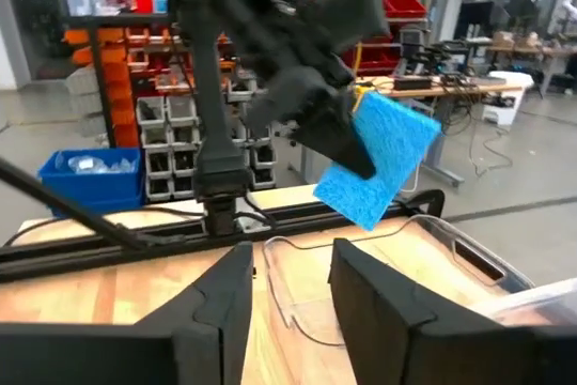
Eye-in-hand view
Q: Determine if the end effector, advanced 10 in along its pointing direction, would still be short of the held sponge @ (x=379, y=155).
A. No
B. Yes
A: A.
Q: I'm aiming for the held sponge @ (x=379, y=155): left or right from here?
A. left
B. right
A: B.
